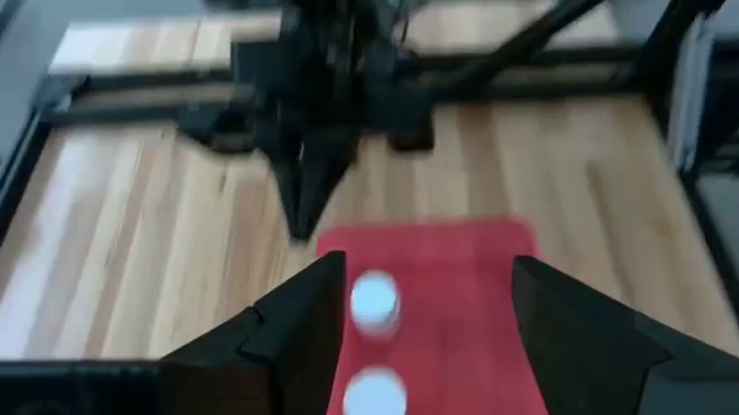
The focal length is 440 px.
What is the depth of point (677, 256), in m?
0.42
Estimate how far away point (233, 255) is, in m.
0.44
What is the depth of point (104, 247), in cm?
45.0
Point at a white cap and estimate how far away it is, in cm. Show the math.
Position in the image: (376, 399)
Edges: (343, 403), (405, 403)
Size in pixels = 405 - 343 = 62 px
True size ≈ 4.4 cm
Distance = focal length · true size / size in pixels = 440 · 4.4 / 62 = 31.2 cm
